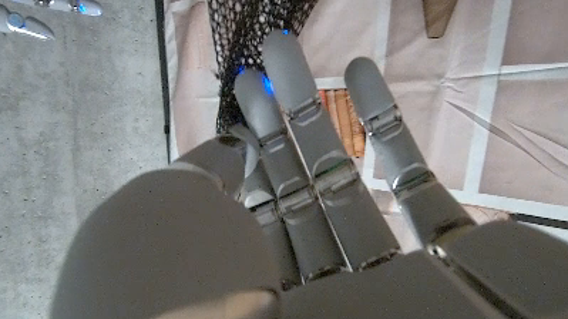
(1) Which is more close to camera, the spot at (443, 32) or the spot at (34, 110)?
Solution: the spot at (443, 32)
(2) Looking at this photo, what's the depth of the spot at (444, 108)? Use mm.
Solution: 485 mm
(3) Give me the depth of the spot at (487, 177). Use mm.
Solution: 458 mm
(4) i need the depth for the spot at (510, 136)
Use mm.
Solution: 443 mm
(5) Depth reading at the spot at (563, 202)? Use mm.
Solution: 415 mm
(6) What distance separates the spot at (34, 110) from the spot at (443, 32)? Use mm.
Solution: 820 mm
